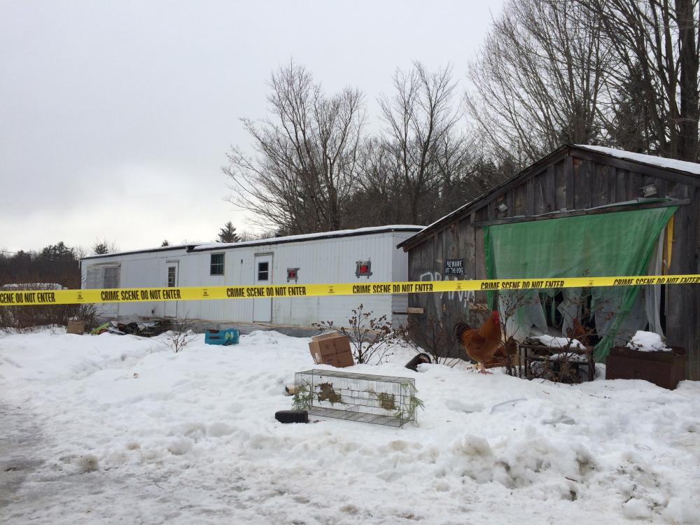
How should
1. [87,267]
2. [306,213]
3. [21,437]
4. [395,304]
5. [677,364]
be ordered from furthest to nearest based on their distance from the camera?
[306,213] > [87,267] > [395,304] > [677,364] > [21,437]

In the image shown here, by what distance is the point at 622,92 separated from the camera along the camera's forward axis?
16906mm

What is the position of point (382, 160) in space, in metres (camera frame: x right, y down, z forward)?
(1.84, -5.75, 28.58)

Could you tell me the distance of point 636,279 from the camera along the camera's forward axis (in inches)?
295

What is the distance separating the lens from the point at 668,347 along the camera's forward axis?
7.38 meters

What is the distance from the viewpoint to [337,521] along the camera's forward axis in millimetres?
3475

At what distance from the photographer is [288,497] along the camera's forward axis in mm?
3846

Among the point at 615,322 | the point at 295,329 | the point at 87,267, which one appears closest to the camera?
the point at 615,322

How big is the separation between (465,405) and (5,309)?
14.8 metres

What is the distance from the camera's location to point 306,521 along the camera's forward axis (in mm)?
3482

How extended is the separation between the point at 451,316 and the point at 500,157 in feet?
40.0

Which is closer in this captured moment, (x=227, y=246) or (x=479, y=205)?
(x=479, y=205)

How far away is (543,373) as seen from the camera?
7551 millimetres

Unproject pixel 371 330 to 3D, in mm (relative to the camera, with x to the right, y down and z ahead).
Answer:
(507, 1621, 12023)

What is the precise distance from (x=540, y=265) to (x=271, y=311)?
8.34 m

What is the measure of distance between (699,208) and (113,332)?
15.0 meters

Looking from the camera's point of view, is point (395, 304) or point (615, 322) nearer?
point (615, 322)

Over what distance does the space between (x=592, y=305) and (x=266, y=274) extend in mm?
9768

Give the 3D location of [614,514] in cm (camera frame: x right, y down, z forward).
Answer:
(186, 177, 356)

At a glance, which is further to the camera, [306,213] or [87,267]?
[306,213]

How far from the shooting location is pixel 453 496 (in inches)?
151

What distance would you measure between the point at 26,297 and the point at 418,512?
231 inches

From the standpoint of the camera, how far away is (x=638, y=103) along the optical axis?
54.9 feet
